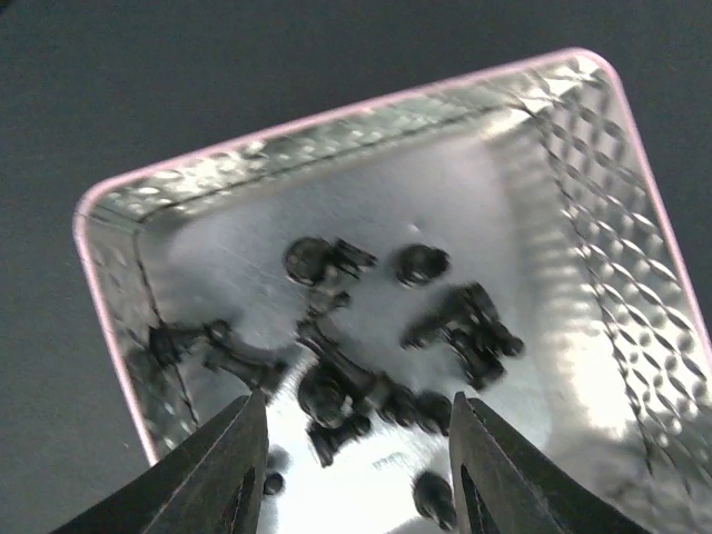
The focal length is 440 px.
Q: Work out how far the surface at x=17, y=79 is from the camera's viewpoint.
Options: 160 millimetres | 99 millimetres | 259 millimetres | 419 millimetres
A: 160 millimetres
Q: Work out how far the surface at x=102, y=488 is from the camera's viewpoint.
Options: 326 millimetres | 1418 millimetres | 680 millimetres | 156 millimetres
A: 156 millimetres
Q: From this vantage point, how far off is the surface at x=580, y=107?
Options: 159 millimetres | 349 millimetres
A: 159 millimetres
Q: How far into the scene is the surface at x=406, y=70, counting from the camera?
Options: 119 millimetres | 183 millimetres
A: 183 millimetres
Q: Along the viewing direction, how far away is the surface at x=609, y=220?
Options: 165 millimetres | 109 millimetres
A: 165 millimetres
Q: Range to the surface at x=214, y=91?
Options: 170 millimetres | 471 millimetres | 283 millimetres
A: 170 millimetres
Q: From where this photo was taken, how far away is the surface at x=38, y=313?
Options: 156 millimetres | 298 millimetres
A: 156 millimetres
